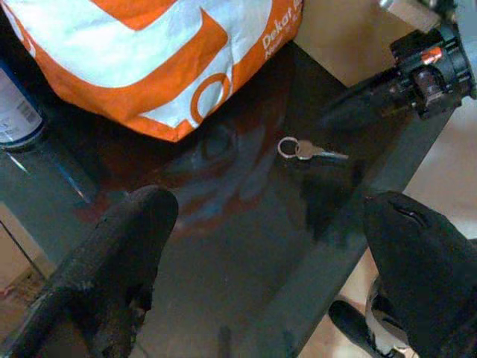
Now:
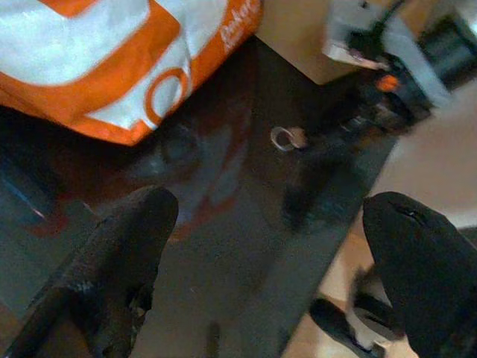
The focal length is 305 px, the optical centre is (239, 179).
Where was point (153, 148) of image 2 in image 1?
[194, 145]
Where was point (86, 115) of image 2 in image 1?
[140, 114]
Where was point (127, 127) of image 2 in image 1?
[174, 126]
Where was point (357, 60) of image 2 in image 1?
moved
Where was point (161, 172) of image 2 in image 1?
[199, 167]
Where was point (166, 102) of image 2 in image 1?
[209, 104]
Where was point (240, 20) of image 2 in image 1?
[280, 28]
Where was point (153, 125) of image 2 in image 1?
[195, 125]
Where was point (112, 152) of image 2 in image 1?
[157, 146]
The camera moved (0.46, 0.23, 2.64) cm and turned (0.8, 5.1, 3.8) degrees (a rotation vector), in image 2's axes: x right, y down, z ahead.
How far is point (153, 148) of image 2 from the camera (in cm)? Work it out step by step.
Same point in image 1: (194, 145)
Lens distortion: small
Without the rotation = (194, 145) rotated by (-0.8, -5.1, -3.8) degrees = (164, 153)
Shift in x = 164 - 153 = 11 px
Pixels from centre = 164 - 239 = -75 px
Depth = (focal length * move right - pixels from centre * move ahead) / shift = (305 * 0.46 - (-75) * 2.64) / 11 = (140.3 - (-198)) / 11 = 338.3 / 11 = 30.8 cm
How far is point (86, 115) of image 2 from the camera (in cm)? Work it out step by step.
Same point in image 1: (140, 114)
Lens distortion: small
Without the rotation = (140, 114) rotated by (-0.8, -5.1, -3.8) degrees = (105, 124)
Shift in x = 105 - 86 = 19 px
Pixels from centre = 105 - 239 = -134 px
Depth = (focal length * move right - pixels from centre * move ahead) / shift = (305 * 0.46 - (-134) * 2.64) / 19 = (140.3 - (-353.76)) / 19 = 494.06 / 19 = 26.0 cm
